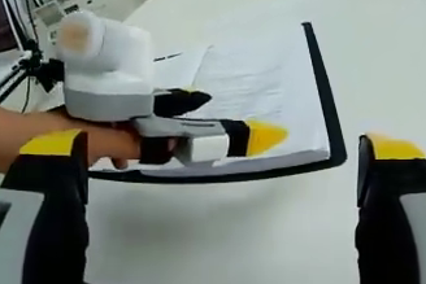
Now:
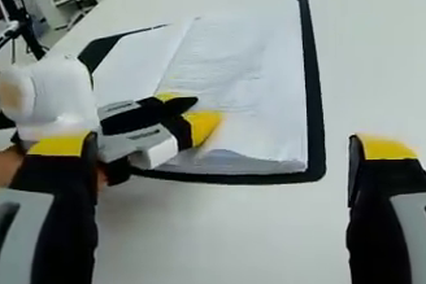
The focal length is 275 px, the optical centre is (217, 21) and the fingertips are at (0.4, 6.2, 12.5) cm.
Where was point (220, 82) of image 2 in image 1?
[242, 94]
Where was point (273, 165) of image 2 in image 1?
[298, 157]
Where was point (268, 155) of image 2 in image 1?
[293, 150]
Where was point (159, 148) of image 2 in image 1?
[207, 141]
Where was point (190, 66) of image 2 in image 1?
[211, 84]
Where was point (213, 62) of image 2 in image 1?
[233, 79]
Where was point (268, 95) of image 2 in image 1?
[288, 101]
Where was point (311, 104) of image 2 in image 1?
[325, 107]
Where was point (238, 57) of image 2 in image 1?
[256, 74]
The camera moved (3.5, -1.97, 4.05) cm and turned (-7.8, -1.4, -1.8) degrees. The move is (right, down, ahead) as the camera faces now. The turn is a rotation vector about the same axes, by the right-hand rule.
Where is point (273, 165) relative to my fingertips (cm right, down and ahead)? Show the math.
Same point in image 1: (298, 157)
Lens distortion: significant, but it mostly cancels in the depth
With the camera's turn undone = (298, 157) rotated by (7.8, 1.4, 1.8) degrees = (297, 116)
Disparity in y = 116 - 165 = -49 px
Pixels from centre = 116 - 21 = 95 px
Depth = (focal length · move down - pixels from centre · move ahead) / disparity = (275 · (-1.97) - 95 · 4.05) / (-49) = (-541.75 - 384.75) / (-49) = -926.5 / (-49) = 18.9 cm
Right of the camera ≈ 4.3 cm
Down from the camera ≈ 11.2 cm
From the fingertips = (right, down, depth) - fingertips = (4.3, 11.2, 18.9) - (0.4, 6.2, 12.5) = (3.9, 5.0, 6.4) cm
Between the fingers? no
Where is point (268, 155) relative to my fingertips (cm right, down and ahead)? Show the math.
Same point in image 1: (293, 150)
Lens distortion: significant, but it mostly cancels in the depth
With the camera's turn undone = (293, 150) rotated by (7.8, 1.4, 1.8) degrees = (293, 110)
Disparity in y = 110 - 155 = -45 px
Pixels from centre = 110 - 21 = 89 px
Depth = (focal length · move down - pixels from centre · move ahead) / disparity = (275 · (-1.97) - 89 · 4.05) / (-45) = (-541.75 - 360.45) / (-45) = -902.2 / (-45) = 20.0 cm
Right of the camera ≈ 4.1 cm
Down from the camera ≈ 10.8 cm
From the fingertips = (right, down, depth) - fingertips = (4.1, 10.8, 20.0) - (0.4, 6.2, 12.5) = (3.7, 4.6, 7.5) cm
Between the fingers? no
